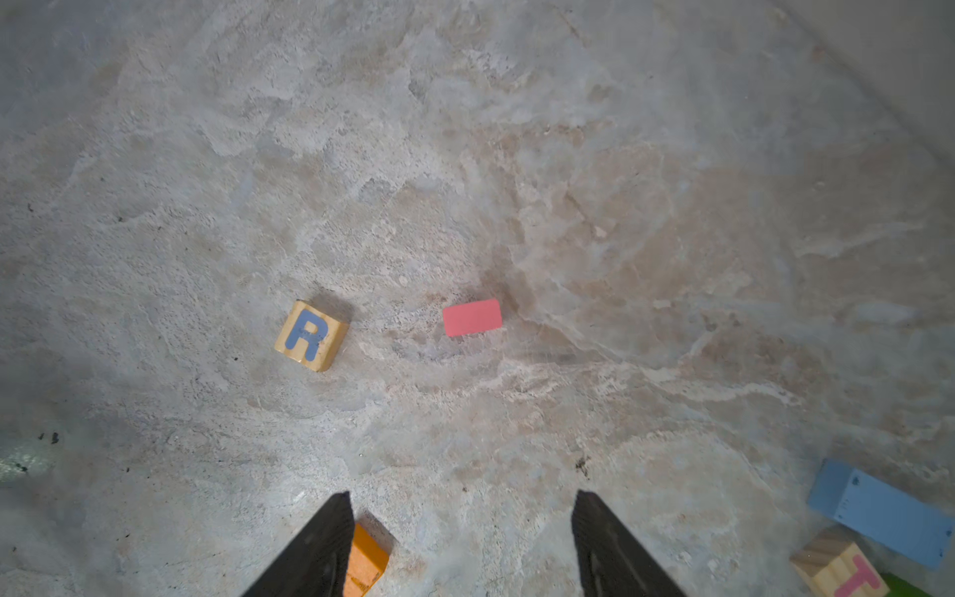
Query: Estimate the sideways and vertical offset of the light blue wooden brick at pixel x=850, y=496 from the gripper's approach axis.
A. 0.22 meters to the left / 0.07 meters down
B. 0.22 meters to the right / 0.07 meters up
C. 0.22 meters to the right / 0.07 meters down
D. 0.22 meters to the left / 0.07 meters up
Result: C
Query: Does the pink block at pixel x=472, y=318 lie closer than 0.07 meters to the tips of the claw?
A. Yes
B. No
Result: B
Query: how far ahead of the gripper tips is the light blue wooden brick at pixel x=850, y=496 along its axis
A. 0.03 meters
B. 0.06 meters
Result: B
